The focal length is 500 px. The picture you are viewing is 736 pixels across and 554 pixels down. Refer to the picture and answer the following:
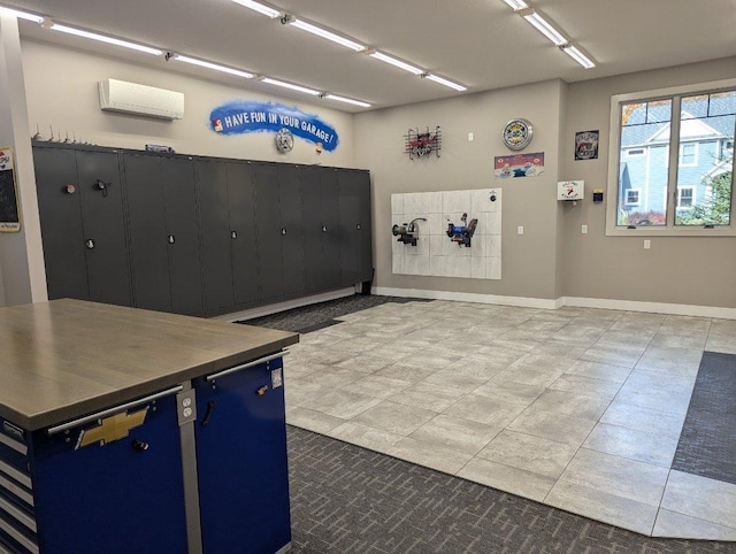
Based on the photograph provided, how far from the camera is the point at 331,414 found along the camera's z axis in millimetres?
3607

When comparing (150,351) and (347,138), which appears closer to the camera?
(150,351)

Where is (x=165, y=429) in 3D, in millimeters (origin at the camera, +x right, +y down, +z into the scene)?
(-669, 502, 1652)

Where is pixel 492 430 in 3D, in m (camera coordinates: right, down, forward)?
(0.81, 1.00, 3.27)

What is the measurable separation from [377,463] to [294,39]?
4208mm

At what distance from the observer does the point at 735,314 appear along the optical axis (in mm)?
6340

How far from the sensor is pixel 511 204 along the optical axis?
745cm

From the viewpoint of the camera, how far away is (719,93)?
20.7 ft

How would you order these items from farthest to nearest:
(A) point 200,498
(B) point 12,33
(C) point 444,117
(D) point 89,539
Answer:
(C) point 444,117 → (B) point 12,33 → (A) point 200,498 → (D) point 89,539

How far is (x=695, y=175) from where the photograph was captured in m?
6.50

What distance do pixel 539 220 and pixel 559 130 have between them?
4.13 ft

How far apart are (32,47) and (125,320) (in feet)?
13.3

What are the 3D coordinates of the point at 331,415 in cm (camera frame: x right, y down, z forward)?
(-26, 99, 359)

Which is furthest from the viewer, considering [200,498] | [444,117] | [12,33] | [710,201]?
[444,117]

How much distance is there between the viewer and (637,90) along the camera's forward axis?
6707mm

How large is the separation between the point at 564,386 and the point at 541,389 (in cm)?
20

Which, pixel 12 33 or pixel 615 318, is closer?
pixel 12 33

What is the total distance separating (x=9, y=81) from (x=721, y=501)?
5.90m

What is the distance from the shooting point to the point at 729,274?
6.31m

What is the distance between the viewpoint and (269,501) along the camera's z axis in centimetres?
206

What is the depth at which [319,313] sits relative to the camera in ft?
24.2

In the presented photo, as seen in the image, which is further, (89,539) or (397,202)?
(397,202)

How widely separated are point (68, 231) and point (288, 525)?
3991mm
